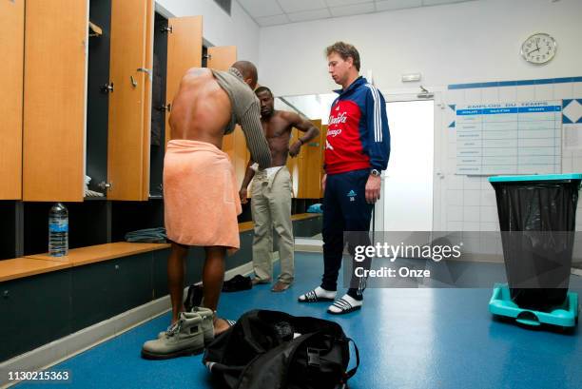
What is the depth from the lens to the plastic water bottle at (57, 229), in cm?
174.3
